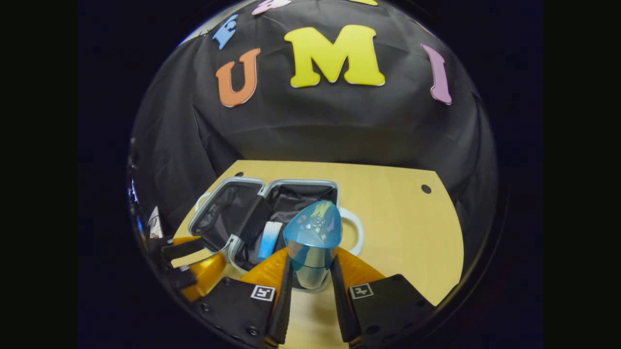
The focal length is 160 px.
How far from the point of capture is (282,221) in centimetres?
43.6

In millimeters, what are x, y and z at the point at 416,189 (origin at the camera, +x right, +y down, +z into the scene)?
(411, -1, 497)

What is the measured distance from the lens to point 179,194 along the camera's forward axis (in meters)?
0.741

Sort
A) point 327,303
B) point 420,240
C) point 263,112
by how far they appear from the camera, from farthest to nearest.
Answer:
point 263,112
point 420,240
point 327,303

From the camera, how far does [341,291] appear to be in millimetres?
72

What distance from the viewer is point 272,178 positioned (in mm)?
659

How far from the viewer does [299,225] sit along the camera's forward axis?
9.9cm

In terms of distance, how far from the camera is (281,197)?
20.79 inches

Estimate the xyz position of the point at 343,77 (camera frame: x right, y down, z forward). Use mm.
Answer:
(143, -492, 462)

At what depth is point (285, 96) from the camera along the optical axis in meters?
0.572

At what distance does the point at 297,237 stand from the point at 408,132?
692 mm

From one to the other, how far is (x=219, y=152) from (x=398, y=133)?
96.1 cm

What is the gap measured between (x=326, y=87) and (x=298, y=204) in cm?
52.5

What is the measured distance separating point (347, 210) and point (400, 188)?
0.233 metres

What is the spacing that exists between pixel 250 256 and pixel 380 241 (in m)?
0.347

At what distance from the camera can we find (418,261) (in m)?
0.290

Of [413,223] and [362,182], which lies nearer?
[413,223]

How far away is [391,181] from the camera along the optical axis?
552 mm

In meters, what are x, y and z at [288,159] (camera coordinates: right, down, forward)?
(-0.092, -0.171, 0.793)

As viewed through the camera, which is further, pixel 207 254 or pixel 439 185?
pixel 439 185

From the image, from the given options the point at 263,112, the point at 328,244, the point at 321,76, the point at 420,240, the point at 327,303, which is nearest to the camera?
the point at 328,244

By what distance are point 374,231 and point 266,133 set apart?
0.643 metres

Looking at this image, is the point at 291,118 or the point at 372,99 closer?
the point at 372,99
